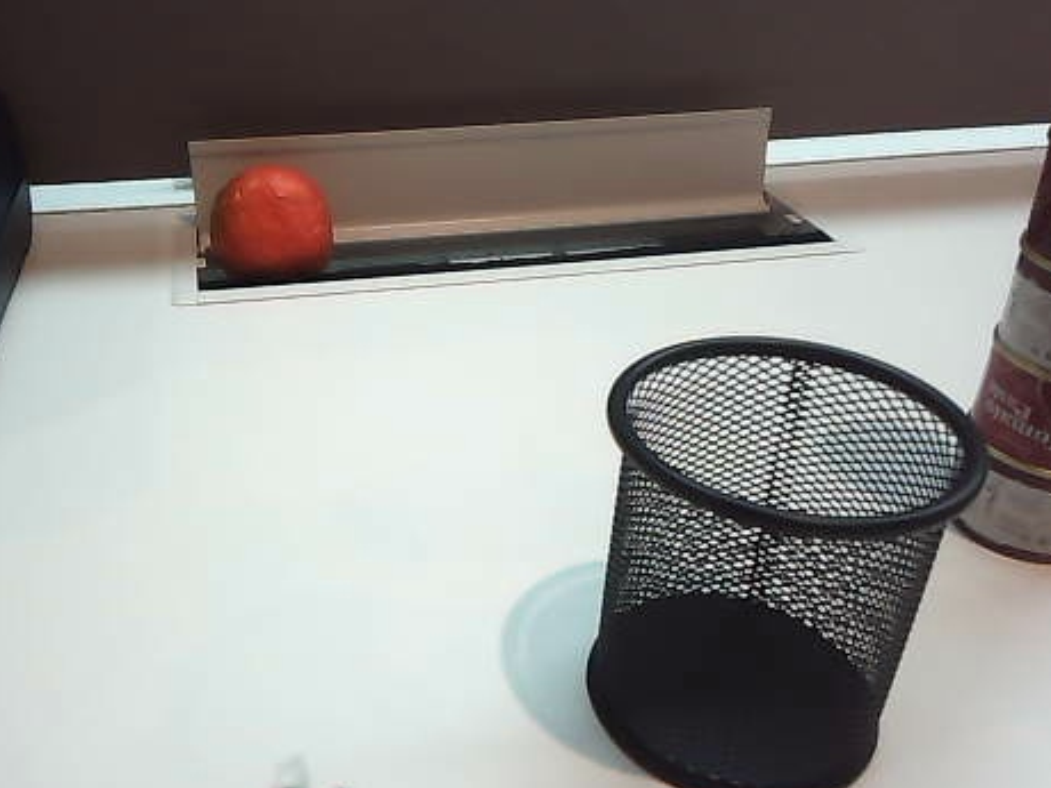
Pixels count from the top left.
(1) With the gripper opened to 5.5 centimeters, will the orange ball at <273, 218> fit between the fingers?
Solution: no
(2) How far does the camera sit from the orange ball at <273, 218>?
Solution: Its depth is about 57.0 centimeters.
